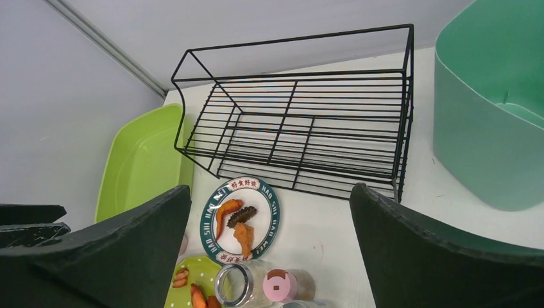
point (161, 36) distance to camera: 0.78 m
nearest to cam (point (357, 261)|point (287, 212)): point (357, 261)
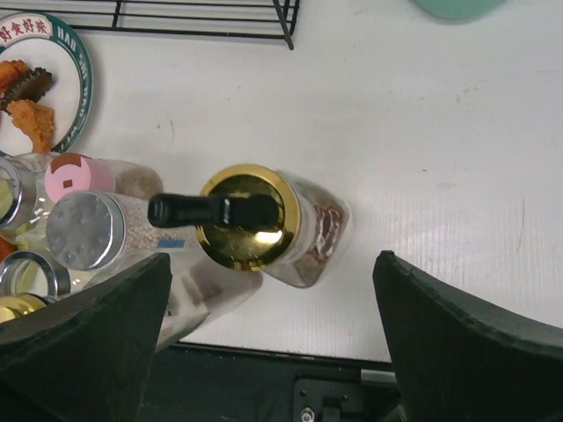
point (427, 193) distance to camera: 0.36 m
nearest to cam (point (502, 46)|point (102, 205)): point (102, 205)
